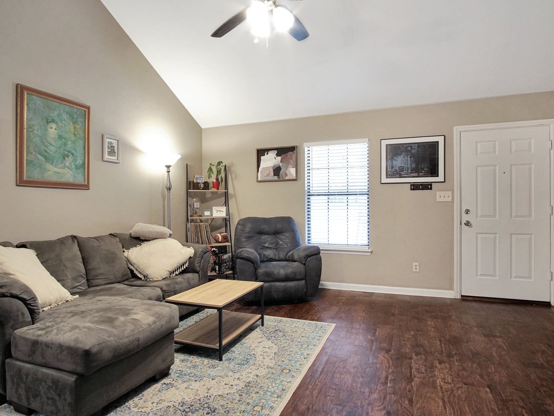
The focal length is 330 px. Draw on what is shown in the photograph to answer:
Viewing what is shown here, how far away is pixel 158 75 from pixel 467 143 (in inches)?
151

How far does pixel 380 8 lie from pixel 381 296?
309cm

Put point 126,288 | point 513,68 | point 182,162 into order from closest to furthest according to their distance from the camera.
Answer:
1. point 126,288
2. point 513,68
3. point 182,162

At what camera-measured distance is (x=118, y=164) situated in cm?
362

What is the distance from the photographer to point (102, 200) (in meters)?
3.41

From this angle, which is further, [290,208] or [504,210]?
[290,208]

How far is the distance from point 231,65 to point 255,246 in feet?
7.28

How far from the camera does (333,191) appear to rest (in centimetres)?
454

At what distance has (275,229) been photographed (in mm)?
4363

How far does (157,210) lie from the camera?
4.16m

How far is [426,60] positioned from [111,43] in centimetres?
332

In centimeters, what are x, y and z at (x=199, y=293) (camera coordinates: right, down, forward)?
(-63, 70, 272)

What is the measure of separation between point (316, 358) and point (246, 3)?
316cm

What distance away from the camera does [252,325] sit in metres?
2.85

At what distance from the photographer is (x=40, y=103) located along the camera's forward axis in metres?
2.80

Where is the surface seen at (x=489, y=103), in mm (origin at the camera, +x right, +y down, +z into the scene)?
(2445, -1204, 3856)

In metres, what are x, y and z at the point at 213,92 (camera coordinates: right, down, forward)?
(-0.85, -1.52, 4.42)

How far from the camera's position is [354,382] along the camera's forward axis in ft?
6.84

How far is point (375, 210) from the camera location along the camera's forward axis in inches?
169

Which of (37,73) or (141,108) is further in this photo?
(141,108)

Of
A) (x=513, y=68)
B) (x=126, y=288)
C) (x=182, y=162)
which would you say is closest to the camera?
(x=126, y=288)

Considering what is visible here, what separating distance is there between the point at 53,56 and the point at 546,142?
5006 mm
